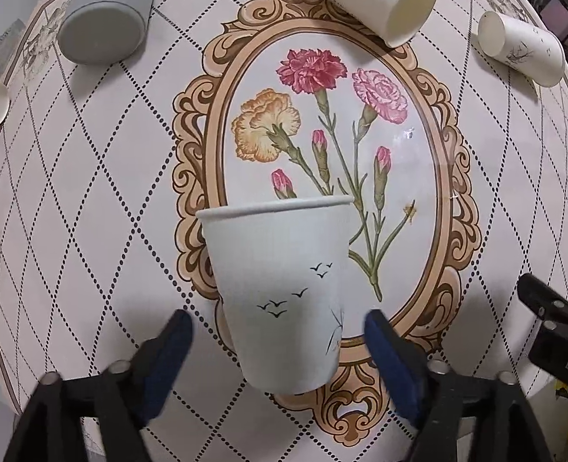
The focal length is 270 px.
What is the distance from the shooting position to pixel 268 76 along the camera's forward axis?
169 mm

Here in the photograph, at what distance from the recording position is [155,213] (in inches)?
6.50

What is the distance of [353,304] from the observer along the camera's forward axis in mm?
162

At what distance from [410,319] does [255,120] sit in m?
0.170

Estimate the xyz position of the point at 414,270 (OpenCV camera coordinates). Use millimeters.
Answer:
(87, 25, 162)

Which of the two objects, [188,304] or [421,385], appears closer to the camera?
[421,385]

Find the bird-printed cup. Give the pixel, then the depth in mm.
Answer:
(284,292), 101 mm

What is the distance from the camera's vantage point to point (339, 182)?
0.541 ft

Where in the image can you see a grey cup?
(107, 9)

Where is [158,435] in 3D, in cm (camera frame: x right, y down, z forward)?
(-10.4, 17.1, 15.7)

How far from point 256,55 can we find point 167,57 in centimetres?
7.5

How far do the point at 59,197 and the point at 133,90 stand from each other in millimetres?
110

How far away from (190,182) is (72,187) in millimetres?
112

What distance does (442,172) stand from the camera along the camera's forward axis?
16.5 cm

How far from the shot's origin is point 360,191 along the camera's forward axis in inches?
6.48

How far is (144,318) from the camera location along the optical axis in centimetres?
16.2

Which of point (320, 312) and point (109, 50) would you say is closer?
point (320, 312)

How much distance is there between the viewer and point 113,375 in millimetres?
59

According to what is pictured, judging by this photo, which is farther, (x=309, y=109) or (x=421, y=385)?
(x=309, y=109)
